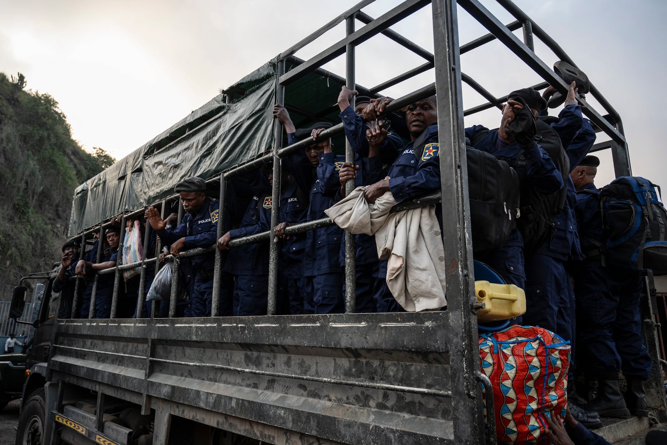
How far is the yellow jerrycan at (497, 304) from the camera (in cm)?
164.8
